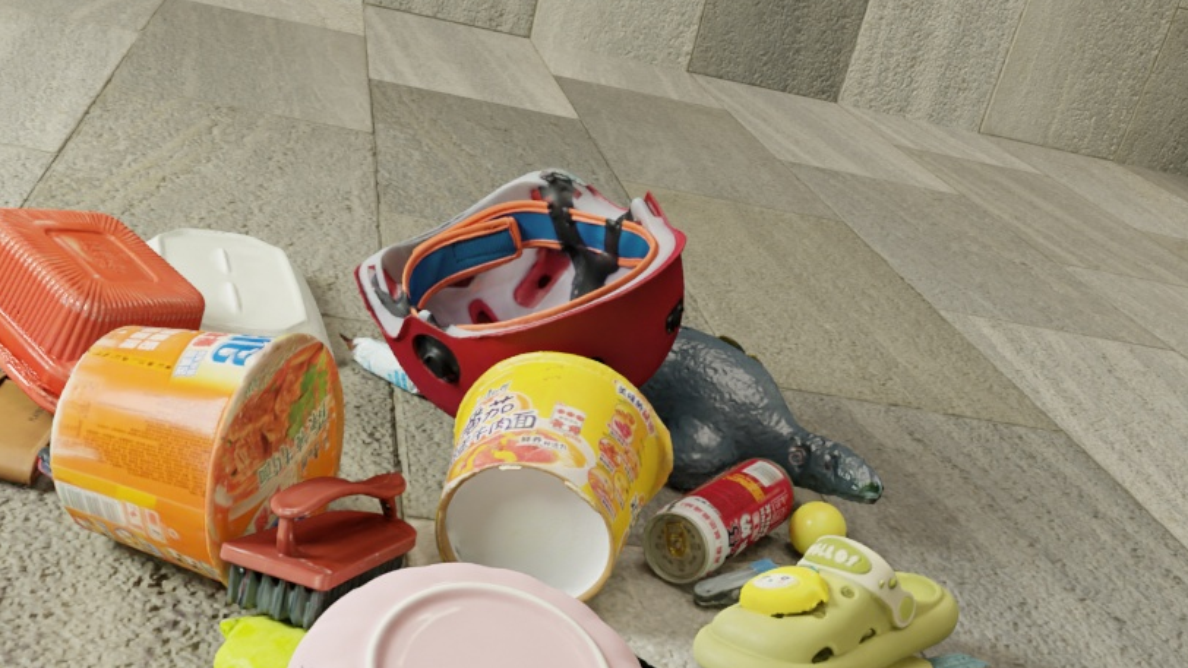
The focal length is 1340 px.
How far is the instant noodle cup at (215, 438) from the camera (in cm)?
75.8
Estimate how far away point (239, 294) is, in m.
1.084
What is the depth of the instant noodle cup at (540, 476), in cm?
81.7
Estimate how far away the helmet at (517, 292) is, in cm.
93.8
